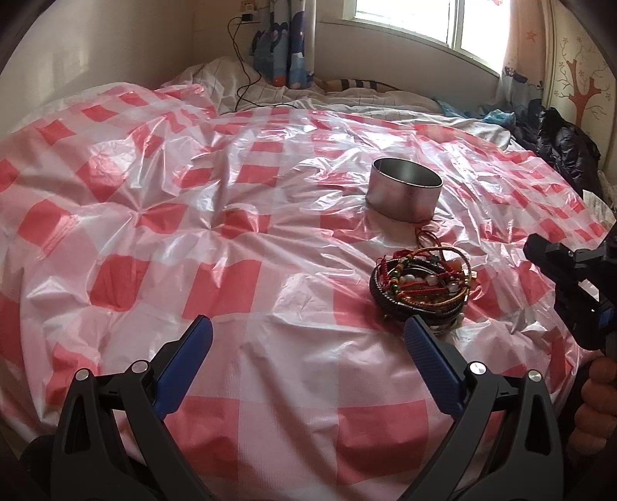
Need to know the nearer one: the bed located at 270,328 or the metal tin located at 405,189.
bed
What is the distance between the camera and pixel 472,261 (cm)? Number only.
21
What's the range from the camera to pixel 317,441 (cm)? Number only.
10
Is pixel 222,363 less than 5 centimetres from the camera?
no
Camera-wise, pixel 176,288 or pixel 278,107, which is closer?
pixel 176,288
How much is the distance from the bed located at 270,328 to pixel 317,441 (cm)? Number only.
7
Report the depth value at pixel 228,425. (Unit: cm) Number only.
9
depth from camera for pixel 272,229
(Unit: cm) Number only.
25
